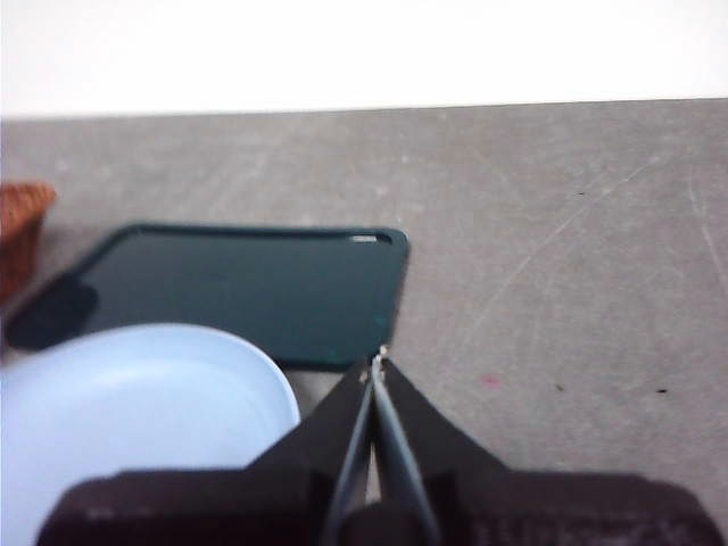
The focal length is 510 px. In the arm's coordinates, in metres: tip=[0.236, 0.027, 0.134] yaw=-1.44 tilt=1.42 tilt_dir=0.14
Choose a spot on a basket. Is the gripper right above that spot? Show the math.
Basket: at (23, 217)
Going straight down, the gripper lands: below the image
Gap right in the image ~ -0.261 m
Gap up in the image ~ 0.254 m
Image right, in the arm's axes = (cos(yaw), sin(yaw)) = (cos(-1.44), sin(-1.44)) = (0.130, -0.991)
Image up, in the arm's axes = (-sin(yaw), cos(yaw)) = (0.991, 0.130)
Move = gap right * image right + gap up * image up = -0.261 * (0.130, -0.991) + 0.254 * (0.991, 0.130) = (0.218, 0.292) m
Target = tip + move = (0.236, 0.027) + (0.218, 0.292) = (0.454, 0.319) m
Length of the move = sqrt(0.218**2 + 0.292**2) = 0.364 m
Lined up (within 0.02 m)? 0.364 >= 0.02, so no
